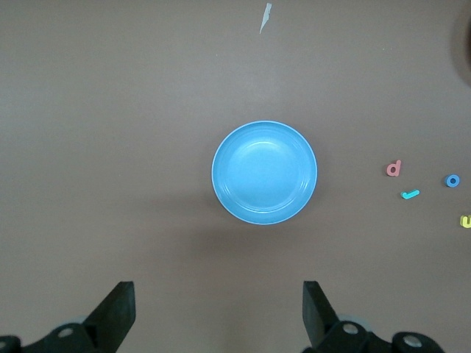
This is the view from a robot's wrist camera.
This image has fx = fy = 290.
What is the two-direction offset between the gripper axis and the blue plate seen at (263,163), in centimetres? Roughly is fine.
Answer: right by 6 and up by 6
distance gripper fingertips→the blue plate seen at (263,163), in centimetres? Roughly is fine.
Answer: 40
